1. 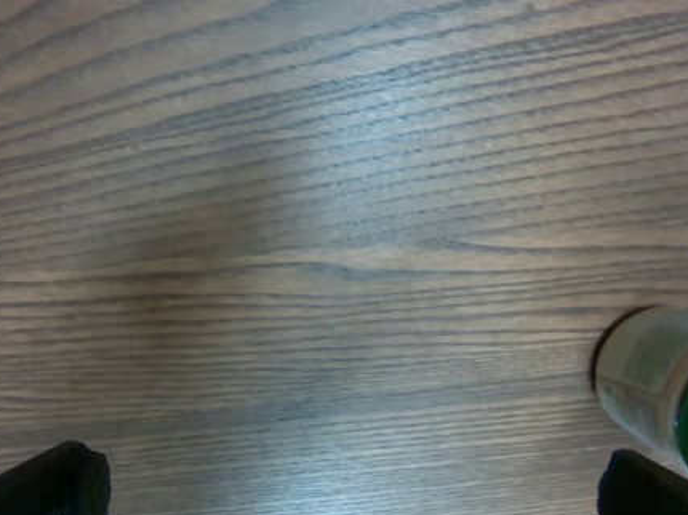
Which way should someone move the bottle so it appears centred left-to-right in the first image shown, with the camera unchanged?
Left.
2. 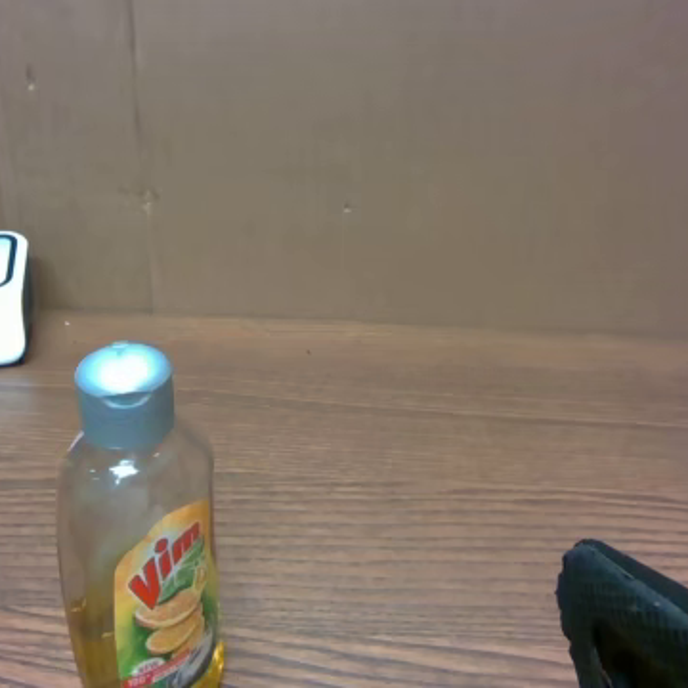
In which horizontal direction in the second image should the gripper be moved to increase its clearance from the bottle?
Right.
